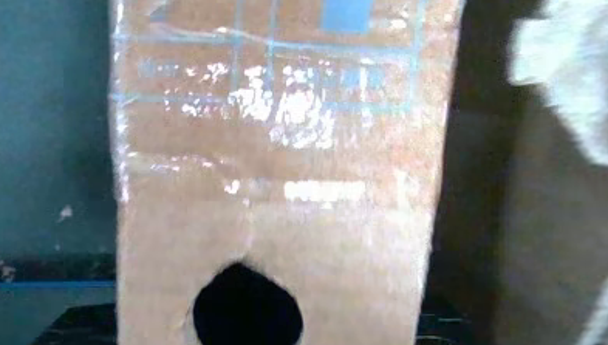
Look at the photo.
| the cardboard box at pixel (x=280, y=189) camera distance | 9.9 centimetres |
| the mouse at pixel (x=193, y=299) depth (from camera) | not in the image |
